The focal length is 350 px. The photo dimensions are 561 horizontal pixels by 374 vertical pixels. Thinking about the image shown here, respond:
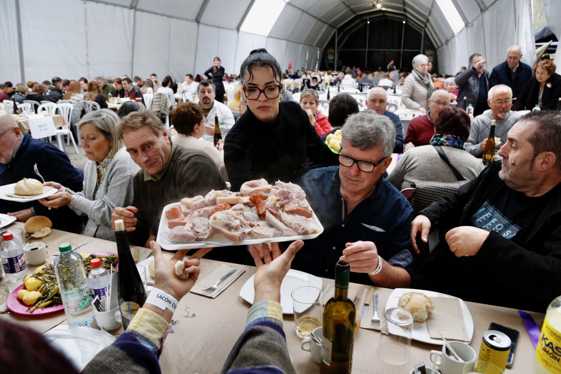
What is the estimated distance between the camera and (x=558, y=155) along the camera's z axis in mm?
1644

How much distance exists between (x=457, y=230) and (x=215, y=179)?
1.39 m

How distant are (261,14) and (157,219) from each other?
18446 millimetres

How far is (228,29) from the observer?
55.2 ft

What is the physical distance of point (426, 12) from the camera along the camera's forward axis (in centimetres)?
2016

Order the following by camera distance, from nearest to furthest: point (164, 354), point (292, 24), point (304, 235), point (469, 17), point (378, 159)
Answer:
point (164, 354) < point (304, 235) < point (378, 159) < point (469, 17) < point (292, 24)

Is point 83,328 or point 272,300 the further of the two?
point 83,328

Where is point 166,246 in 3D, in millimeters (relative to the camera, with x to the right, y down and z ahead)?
(-432, 225, 1330)

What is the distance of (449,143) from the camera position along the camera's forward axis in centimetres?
283

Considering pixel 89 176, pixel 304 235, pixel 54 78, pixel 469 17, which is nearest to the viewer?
pixel 304 235

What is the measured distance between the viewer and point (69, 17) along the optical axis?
9914mm

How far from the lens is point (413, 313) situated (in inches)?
53.4

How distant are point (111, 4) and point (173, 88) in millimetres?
3036

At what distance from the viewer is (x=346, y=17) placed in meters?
29.3

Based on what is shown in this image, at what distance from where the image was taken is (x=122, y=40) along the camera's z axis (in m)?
11.6

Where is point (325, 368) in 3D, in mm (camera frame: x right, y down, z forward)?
(140, 570, 1108)

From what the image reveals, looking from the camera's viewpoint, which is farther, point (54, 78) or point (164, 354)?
point (54, 78)

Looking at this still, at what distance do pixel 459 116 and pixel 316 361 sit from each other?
8.04ft

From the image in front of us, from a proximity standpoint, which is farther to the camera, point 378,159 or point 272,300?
point 378,159

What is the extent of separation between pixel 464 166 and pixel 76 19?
11.4 metres

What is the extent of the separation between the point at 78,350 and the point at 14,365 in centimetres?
92

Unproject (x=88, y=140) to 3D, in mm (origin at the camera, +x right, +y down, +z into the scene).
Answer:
(-1353, -327, 2479)

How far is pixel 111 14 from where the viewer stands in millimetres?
11008
